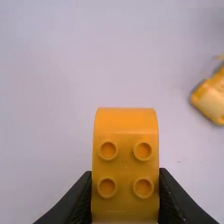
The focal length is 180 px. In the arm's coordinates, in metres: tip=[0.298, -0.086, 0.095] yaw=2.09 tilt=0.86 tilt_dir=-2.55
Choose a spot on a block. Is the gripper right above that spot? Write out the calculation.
Block: at (125, 156)
Spot straight below the gripper: (125, 179)
Offset right in the image ≈ 0.001 m
Offset up in the image ≈ 0.010 m
Image right, in the arm's axes = (cos(yaw), sin(yaw)) = (cos(2.09), sin(2.09)) = (-0.496, 0.868)
Image up, in the arm's axes = (-sin(yaw), cos(yaw)) = (-0.868, -0.496)
Move = offset right × image right + offset up × image up = 0.001 × (-0.496, 0.868) + 0.010 × (-0.868, -0.496) = (-0.009, -0.004) m
Goal = tip + move = (0.298, -0.086) + (-0.009, -0.004) = (0.289, -0.090) m
Length of the move = √((-0.009)² + (-0.004)²) = 0.010 m
Lined up (within 0.02 m)? 0.010 < 0.02, so yes
